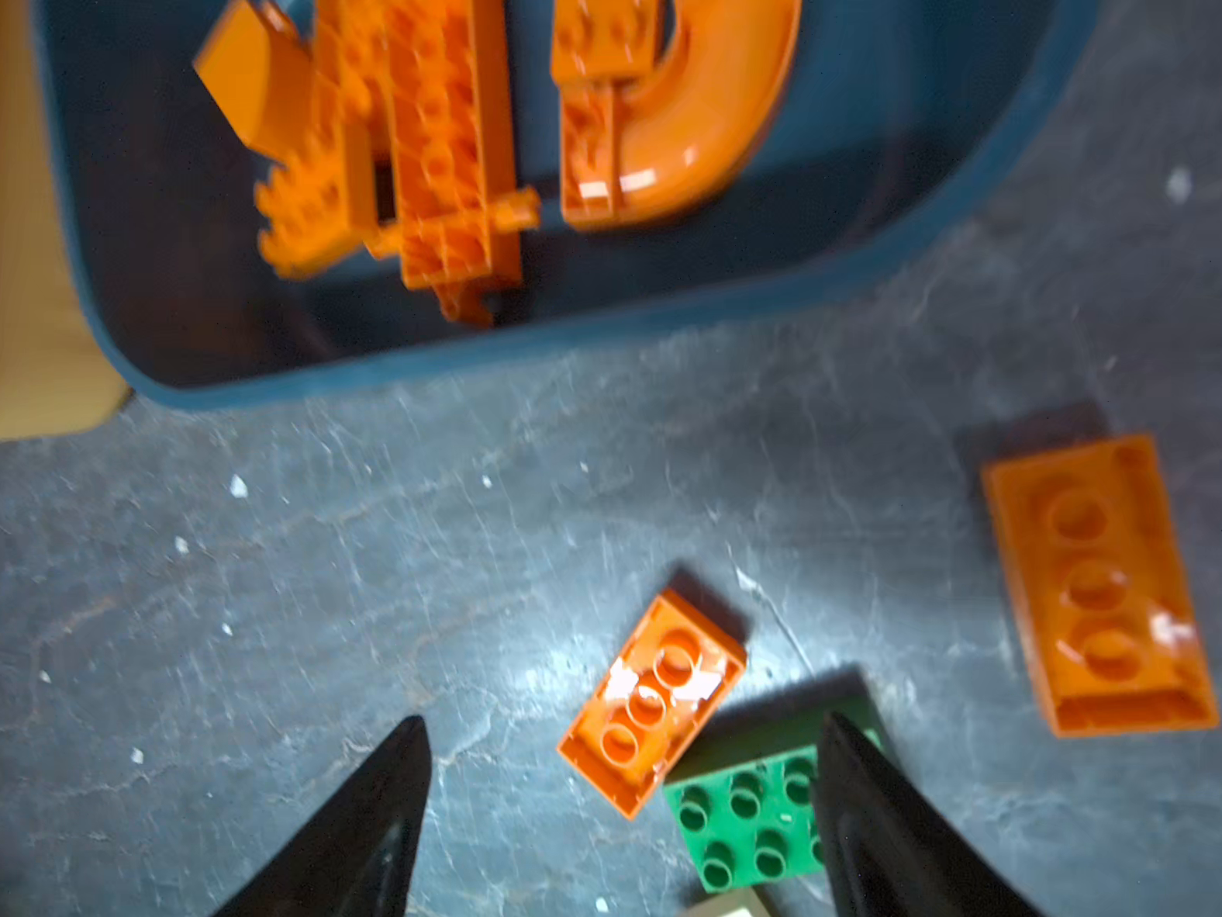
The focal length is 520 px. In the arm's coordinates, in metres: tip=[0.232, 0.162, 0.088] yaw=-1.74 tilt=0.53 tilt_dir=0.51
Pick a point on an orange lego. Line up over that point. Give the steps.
Orange lego: at (1098, 586)
Going straight down, the gripper lands at: (694, 624)
Error right in the picture ~ 0.096 m
Error up in the picture ~ 0.021 m
Picture right, in the arm's axes = (cos(yaw), sin(yaw)) = (cos(-1.74), sin(-1.74)) = (-0.168, -0.986)
Picture up, in the arm's axes = (-sin(yaw), cos(yaw)) = (0.986, -0.168)
Move = error right * picture right + error up * picture up = 0.096 * (-0.168, -0.986) + 0.021 * (0.986, -0.168) = (0.005, -0.098) m
Target = tip + move = (0.232, 0.162) + (0.005, -0.098) = (0.237, 0.064) m
Distance to move = sqrt(0.005**2 + (-0.098)**2) = 0.098 m
Lined up before moving (within 0.02 m)? 0.098 >= 0.02, so no
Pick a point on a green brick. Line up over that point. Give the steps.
Green brick: at (741, 783)
Going straight down, the gripper lands at: (694, 624)
Error right in the picture ~ 0.015 m
Error up in the picture ~ -0.037 m
Picture right, in the arm's axes = (cos(yaw), sin(yaw)) = (cos(-1.74), sin(-1.74)) = (-0.168, -0.986)
Picture up, in the arm's axes = (-sin(yaw), cos(yaw)) = (0.986, -0.168)
Move = error right * picture right + error up * picture up = 0.015 * (-0.168, -0.986) + (-0.037) * (0.986, -0.168) = (-0.039, -0.009) m
Target = tip + move = (0.232, 0.162) + (-0.039, -0.009) = (0.193, 0.153) m
Distance to move = sqrt((-0.039)**2 + (-0.009)**2) = 0.040 m
Lined up before moving (within 0.02 m)? 0.040 >= 0.02, so no
